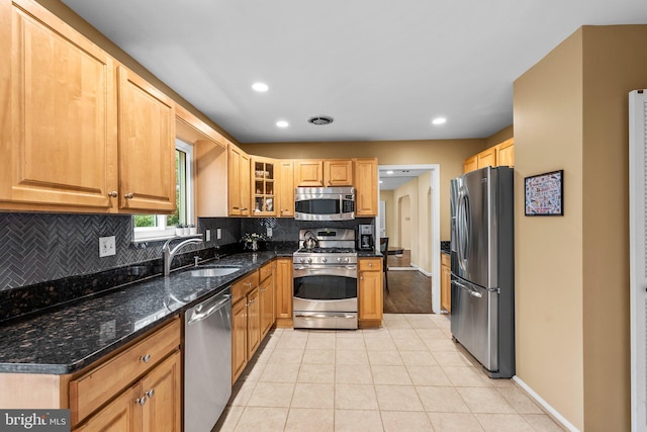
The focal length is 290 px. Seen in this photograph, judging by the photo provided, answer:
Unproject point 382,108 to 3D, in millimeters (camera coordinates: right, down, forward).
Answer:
(614, -1113, 3057)

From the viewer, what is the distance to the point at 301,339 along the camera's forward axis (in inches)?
131

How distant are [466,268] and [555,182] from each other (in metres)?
1.12

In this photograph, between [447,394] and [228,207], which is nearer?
[447,394]

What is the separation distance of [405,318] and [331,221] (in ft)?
5.52

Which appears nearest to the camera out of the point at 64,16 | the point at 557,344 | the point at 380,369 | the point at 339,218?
the point at 64,16

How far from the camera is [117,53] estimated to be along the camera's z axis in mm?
1959

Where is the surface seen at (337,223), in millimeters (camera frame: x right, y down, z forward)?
(198, 103, 4270)

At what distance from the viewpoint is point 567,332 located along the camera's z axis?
6.18 feet

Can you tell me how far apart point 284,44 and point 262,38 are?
0.48ft

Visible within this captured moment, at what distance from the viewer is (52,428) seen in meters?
0.86

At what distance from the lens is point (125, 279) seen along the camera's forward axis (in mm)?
1955

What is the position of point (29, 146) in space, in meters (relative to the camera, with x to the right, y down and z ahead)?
(-1.04, -0.25, 1.04)

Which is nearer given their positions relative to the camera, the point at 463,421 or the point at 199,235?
the point at 463,421

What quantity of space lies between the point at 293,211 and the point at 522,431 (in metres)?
3.11

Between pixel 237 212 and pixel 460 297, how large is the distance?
8.30 feet

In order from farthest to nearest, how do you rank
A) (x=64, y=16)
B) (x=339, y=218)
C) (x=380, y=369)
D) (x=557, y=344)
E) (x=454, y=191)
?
1. (x=339, y=218)
2. (x=454, y=191)
3. (x=380, y=369)
4. (x=557, y=344)
5. (x=64, y=16)

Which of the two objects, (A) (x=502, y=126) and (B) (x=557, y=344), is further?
(A) (x=502, y=126)

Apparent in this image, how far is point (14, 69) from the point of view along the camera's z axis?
999mm

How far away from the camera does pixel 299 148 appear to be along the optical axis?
4309 millimetres

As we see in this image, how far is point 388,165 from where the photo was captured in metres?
4.24

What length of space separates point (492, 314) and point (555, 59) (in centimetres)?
196

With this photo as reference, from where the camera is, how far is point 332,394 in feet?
7.46
